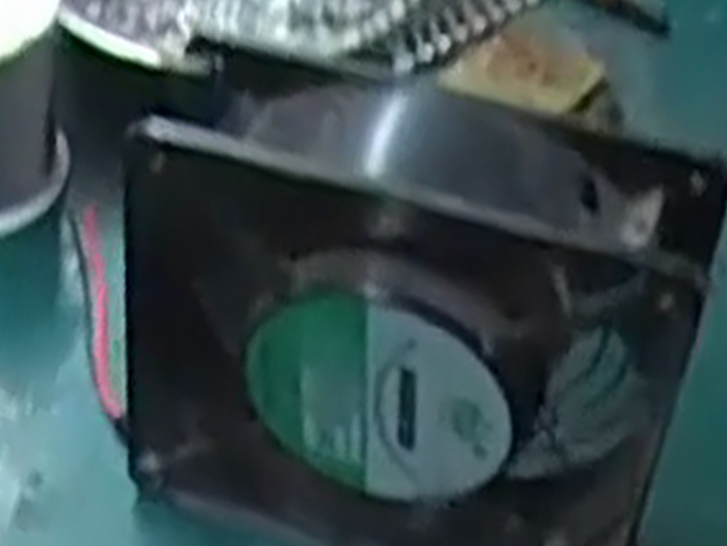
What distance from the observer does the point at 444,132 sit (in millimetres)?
358

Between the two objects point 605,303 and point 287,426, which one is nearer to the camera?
point 605,303

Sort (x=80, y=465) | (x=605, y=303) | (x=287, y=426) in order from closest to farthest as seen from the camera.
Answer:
(x=605, y=303) < (x=287, y=426) < (x=80, y=465)

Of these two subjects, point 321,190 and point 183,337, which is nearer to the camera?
point 321,190

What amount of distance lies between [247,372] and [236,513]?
0.05m

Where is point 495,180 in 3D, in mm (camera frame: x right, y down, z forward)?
(26, -19, 357)

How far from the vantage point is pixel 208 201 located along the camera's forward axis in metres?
0.36

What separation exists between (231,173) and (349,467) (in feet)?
0.28

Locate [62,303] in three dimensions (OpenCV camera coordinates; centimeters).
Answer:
(-8.6, 0.9, 49.2)

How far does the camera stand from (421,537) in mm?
423

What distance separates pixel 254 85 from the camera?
381 millimetres

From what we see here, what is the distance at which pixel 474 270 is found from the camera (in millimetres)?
358

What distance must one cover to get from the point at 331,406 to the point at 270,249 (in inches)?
1.72

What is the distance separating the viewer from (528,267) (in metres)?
0.35

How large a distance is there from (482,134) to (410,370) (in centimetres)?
5.2

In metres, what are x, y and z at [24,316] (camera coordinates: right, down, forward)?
(-0.094, 0.012, 0.479)

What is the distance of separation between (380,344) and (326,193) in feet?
0.14

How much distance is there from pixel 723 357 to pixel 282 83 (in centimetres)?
15.0

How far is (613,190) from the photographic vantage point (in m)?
0.37

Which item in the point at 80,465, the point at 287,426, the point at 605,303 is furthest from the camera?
the point at 80,465

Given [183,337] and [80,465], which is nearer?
[183,337]

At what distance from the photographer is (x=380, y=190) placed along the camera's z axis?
344 millimetres

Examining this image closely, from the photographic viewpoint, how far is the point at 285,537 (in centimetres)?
43.3
